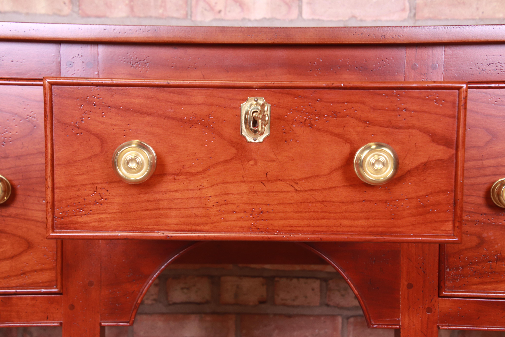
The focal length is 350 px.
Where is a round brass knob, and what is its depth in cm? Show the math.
Pixel: (134, 161)
Opposite edges: (112, 165), (155, 158)
Apparent span = sqrt((155 - 112)^2 + (165 - 158)^2) = 44 px
Actual span ≈ 4.7 cm
Distance from the camera = focal length * actual span / apparent span = 350 * 4.7 / 44 = 37.4 cm
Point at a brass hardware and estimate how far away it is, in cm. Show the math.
Pixel: (255, 119)
Opposite edges: (255, 97), (255, 142)
Apparent span = 142 - 97 = 45 px
Actual span ≈ 4.9 cm
Distance from the camera = focal length * actual span / apparent span = 350 * 4.9 / 45 = 38.1 cm
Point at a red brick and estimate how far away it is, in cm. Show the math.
Pixel: (242, 290)
Opposite edges: (220, 290), (266, 290)
Apparent span = 266 - 220 = 46 px
Actual span ≈ 11.8 cm
Distance from the camera = focal length * actual span / apparent span = 350 * 11.8 / 46 = 89.8 cm
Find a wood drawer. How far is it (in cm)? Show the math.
Pixel: (253, 171)
Opposite edges: (47, 159), (462, 162)
Apparent span = sqrt((462 - 47)^2 + (162 - 159)^2) = 415 px
Actual span ≈ 45.8 cm
Distance from the camera = focal length * actual span / apparent span = 350 * 45.8 / 415 = 38.6 cm
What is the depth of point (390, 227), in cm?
38.9
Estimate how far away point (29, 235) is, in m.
0.483
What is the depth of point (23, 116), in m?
0.476
